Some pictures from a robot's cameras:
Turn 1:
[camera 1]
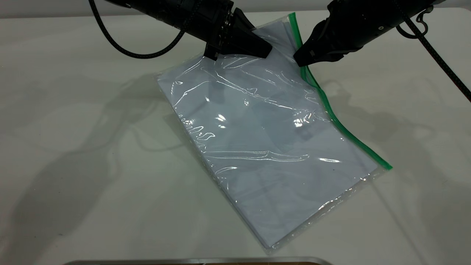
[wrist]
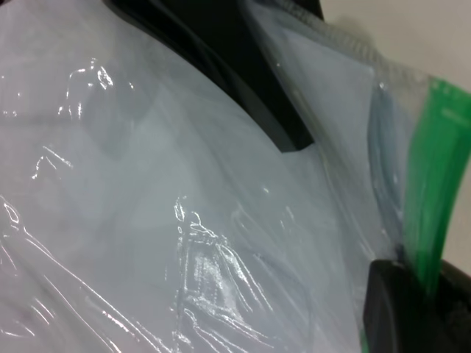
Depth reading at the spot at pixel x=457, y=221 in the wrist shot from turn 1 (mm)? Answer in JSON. {"result_mm": 186}
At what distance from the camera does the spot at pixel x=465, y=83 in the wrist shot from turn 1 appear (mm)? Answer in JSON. {"result_mm": 194}
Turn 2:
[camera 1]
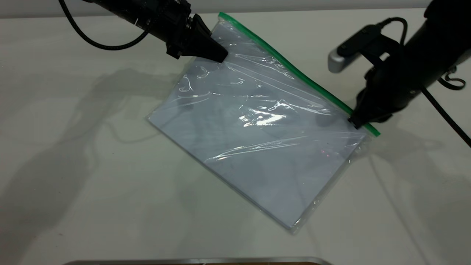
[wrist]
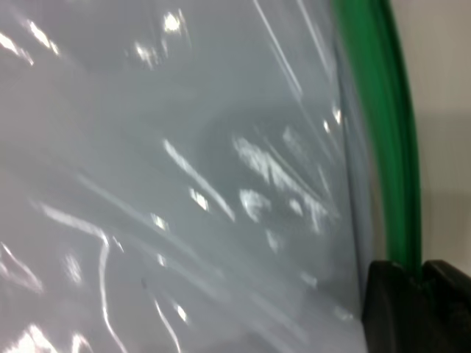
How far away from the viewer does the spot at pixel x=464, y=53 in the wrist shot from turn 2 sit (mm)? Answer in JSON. {"result_mm": 104}
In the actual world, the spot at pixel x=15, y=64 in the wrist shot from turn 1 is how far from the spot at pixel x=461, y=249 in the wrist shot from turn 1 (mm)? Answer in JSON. {"result_mm": 244}
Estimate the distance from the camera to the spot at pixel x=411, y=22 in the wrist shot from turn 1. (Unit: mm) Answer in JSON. {"result_mm": 206}
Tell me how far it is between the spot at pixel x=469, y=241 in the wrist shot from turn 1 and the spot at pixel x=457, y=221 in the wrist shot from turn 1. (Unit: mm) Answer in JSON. {"result_mm": 10}
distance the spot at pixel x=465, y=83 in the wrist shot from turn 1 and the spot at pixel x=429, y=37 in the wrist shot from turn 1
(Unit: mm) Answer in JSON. {"result_mm": 27}
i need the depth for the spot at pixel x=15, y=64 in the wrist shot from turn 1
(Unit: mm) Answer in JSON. {"result_mm": 254}
